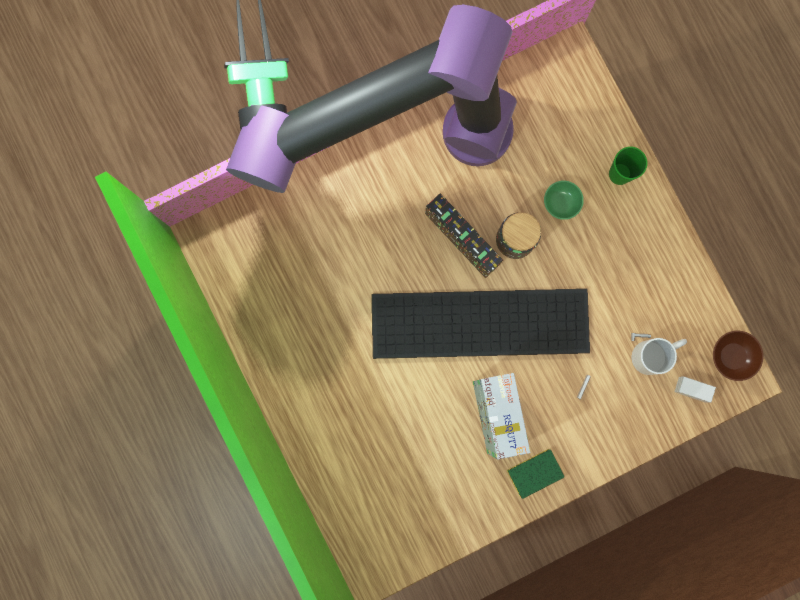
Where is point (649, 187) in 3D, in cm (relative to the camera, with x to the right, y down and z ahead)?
(50.8, -22.9, 223.5)

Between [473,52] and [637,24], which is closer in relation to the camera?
[473,52]

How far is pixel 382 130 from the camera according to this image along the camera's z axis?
224.5 centimetres

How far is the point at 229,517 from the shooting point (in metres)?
2.846

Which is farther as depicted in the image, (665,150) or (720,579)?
(665,150)

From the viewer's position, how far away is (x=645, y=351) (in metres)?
2.201

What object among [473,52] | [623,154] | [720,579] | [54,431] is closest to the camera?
[473,52]

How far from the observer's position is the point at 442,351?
2.187 m

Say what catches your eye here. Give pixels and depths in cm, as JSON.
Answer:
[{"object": "box", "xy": [463, 235], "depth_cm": 213.3}, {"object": "bowl", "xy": [563, 200], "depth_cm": 222.8}]

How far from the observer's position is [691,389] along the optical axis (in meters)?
2.159

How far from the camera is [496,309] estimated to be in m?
2.195

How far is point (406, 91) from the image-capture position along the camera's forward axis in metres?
1.783

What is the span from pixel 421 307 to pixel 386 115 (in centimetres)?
50.1

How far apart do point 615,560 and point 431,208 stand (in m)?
0.963

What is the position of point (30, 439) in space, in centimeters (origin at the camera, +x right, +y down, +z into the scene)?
(-96.3, 36.4, 286.4)

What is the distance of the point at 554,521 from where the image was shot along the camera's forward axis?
9.337 feet

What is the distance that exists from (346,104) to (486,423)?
0.651m

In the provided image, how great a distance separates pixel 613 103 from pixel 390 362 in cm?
70.0
